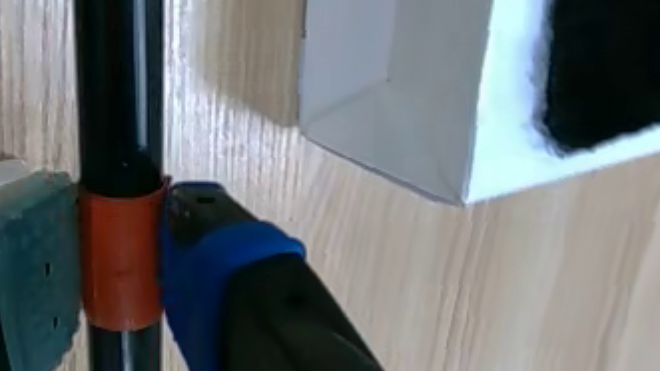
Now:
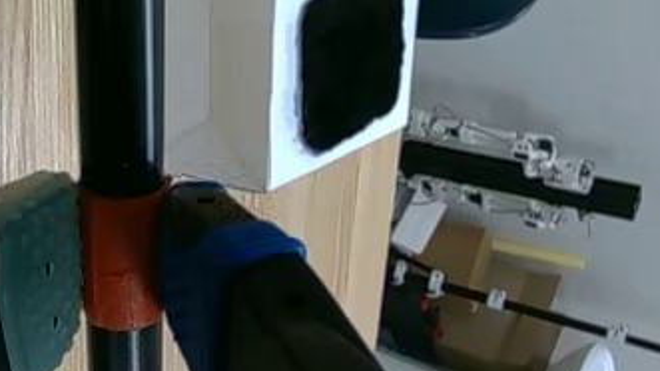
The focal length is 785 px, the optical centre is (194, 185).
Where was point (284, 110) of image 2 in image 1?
[511, 73]
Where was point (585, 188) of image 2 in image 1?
out of view
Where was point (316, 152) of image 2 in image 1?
[563, 150]
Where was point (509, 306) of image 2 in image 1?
out of view
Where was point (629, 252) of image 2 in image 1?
out of view
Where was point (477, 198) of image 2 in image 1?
out of view
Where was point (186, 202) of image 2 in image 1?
on the gripper
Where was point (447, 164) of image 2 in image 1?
out of view
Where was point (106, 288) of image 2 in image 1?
on the gripper
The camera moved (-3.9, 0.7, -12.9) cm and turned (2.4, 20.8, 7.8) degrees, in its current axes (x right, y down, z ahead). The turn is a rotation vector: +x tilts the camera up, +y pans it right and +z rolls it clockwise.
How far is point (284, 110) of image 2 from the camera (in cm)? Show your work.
Same point in image 1: (511, 73)
Lens distortion: small
Without the rotation = (511, 73) rotated by (-2.4, -20.8, -7.8) degrees = (196, 93)
Parallax in x = 196 - 284 = -88 px
Pixels from centre = 196 - 194 = 2 px
Depth = (focal length × move right - pixels from centre × move ahead) / parallax = (785 × (-3.9) - 2 × (-12.9)) / (-88) = (-3061.5 - (-25.8)) / (-88) = -3035.7 / (-88) = 34.5 cm
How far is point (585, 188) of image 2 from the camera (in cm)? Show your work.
Same point in image 1: out of view, so can't triangulate
Depth by eye ≈ 163.6 cm
